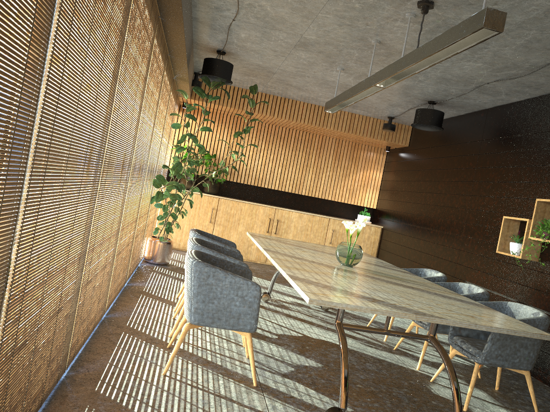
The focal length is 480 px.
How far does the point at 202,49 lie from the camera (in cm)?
720

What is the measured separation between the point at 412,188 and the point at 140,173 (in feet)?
19.4

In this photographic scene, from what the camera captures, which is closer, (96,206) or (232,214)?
(96,206)

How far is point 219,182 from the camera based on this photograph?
10.3 meters

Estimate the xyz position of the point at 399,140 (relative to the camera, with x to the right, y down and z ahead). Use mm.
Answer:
(2642, -1381, 10076)

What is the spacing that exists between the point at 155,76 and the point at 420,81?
3.69 metres

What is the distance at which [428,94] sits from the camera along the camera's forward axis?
7357 mm

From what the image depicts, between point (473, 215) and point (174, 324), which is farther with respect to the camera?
point (473, 215)

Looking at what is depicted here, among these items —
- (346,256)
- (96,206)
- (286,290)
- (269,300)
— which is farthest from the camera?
(286,290)

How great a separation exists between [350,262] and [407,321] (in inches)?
112

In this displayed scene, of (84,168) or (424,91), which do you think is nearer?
(84,168)

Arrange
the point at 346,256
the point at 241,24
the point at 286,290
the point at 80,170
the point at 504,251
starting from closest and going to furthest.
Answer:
the point at 80,170 → the point at 346,256 → the point at 241,24 → the point at 504,251 → the point at 286,290

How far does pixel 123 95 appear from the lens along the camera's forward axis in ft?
11.9

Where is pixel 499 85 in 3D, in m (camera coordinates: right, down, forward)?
(2.94, -1.58, 6.23)

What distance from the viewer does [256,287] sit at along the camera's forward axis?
3740 millimetres

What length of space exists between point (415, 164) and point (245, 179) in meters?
3.68

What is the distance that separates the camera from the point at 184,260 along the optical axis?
8.88m

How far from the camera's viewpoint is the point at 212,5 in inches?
210

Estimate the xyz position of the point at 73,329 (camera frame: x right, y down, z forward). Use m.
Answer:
(-1.44, 0.88, 3.40)

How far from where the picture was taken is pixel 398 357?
5.34 metres

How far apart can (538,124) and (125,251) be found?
550 centimetres

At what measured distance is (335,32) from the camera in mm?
5455

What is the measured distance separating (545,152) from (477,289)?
6.94 ft
